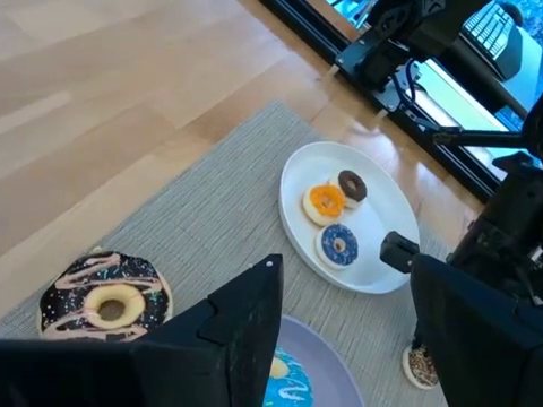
Is pixel (445, 148) at less than 1m from the camera?
Answer: Yes
In this image, is pixel (372, 155) over 0.4m away from the camera?
Answer: Yes
Is pixel (394, 214) in excess of 0.23m from the lens?
Answer: Yes
which one closer to camera, pixel (503, 185) or pixel (10, 25)?
Answer: Pixel (503, 185)
I want to know how far pixel (15, 236) is from the camera. Give it in meters. A rough figure will do.
Answer: About 0.28m
Depth reading at pixel (372, 65)? Give it in meters. A rough figure will do.
Answer: About 0.57m
